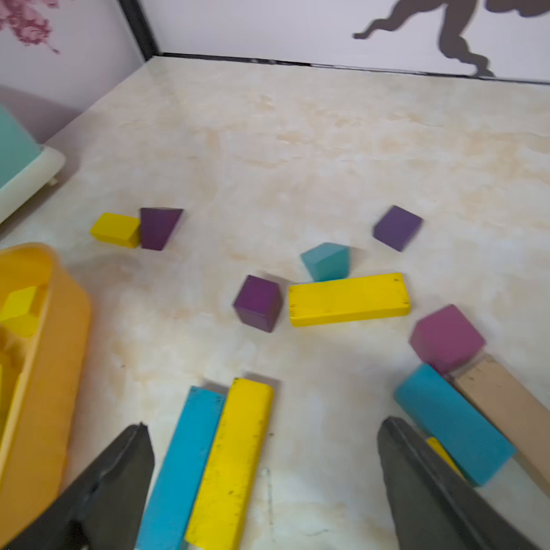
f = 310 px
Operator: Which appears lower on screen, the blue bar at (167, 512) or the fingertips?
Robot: The blue bar at (167, 512)
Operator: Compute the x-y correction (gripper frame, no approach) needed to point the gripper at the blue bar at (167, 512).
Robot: Left 6.0 cm, down 12.3 cm
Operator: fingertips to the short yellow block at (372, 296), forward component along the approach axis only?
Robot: Roughly 14.1 cm
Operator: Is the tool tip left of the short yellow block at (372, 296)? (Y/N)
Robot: Y
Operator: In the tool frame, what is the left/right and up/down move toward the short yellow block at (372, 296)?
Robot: Right 8.2 cm, down 3.9 cm
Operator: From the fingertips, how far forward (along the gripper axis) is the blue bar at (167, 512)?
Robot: Roughly 4.2 cm
